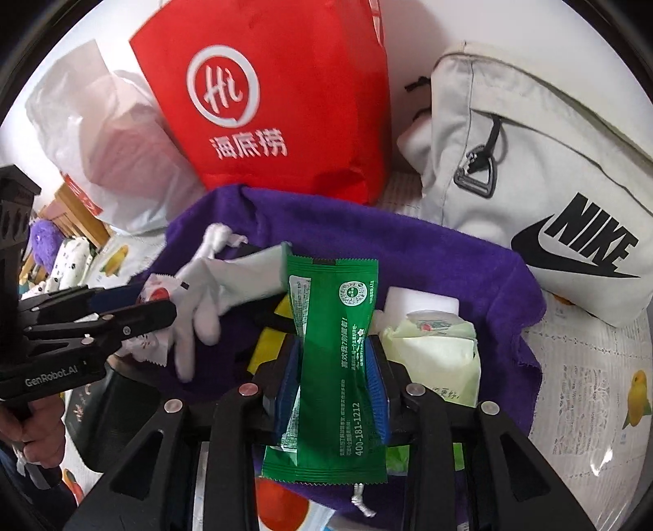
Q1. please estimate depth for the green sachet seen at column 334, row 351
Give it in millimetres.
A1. 118

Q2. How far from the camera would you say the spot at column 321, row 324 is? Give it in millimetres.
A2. 127

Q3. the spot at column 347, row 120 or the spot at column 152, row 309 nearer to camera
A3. spot at column 152, row 309

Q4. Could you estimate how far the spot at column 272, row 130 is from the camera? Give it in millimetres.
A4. 183

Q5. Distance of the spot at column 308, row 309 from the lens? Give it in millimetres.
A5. 133

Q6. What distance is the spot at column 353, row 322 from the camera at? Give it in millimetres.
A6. 129

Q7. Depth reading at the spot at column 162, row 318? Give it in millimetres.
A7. 131

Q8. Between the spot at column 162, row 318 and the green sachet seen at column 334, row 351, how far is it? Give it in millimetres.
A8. 108

